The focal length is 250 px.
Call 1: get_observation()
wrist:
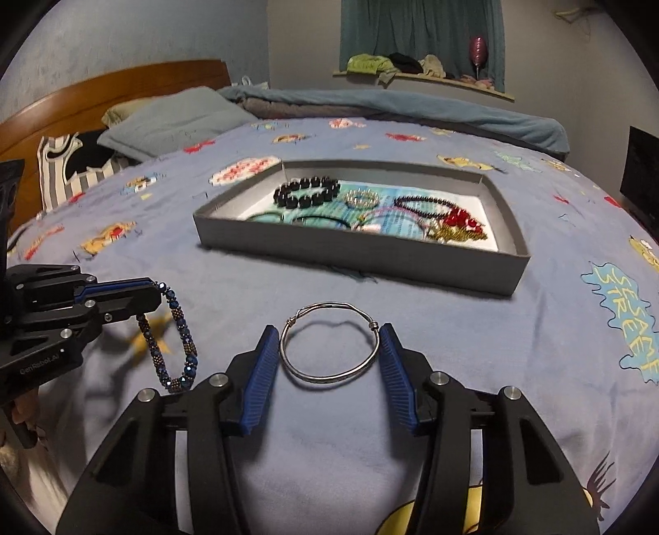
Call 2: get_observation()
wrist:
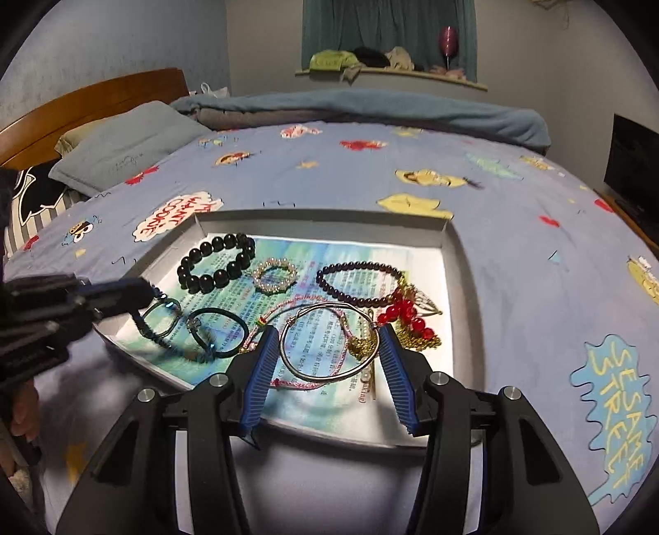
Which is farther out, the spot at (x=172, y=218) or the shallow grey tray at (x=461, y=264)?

the spot at (x=172, y=218)

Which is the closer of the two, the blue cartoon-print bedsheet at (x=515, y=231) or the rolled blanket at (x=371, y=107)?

the blue cartoon-print bedsheet

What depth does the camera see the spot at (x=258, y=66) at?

1.695 m

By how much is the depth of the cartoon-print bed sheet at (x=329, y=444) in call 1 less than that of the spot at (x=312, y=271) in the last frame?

0.136 m

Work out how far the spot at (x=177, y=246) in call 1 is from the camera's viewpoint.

0.246 m

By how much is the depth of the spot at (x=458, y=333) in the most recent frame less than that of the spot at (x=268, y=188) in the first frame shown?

0.196 m

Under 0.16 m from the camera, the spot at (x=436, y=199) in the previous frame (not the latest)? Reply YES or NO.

NO

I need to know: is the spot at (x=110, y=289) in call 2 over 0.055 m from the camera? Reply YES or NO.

YES

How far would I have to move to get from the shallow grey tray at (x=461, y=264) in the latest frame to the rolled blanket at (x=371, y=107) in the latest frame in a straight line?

0.966 m

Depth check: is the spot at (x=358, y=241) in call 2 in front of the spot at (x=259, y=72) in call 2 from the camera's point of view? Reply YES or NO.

YES

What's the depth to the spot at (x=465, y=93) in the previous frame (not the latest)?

1.546 m

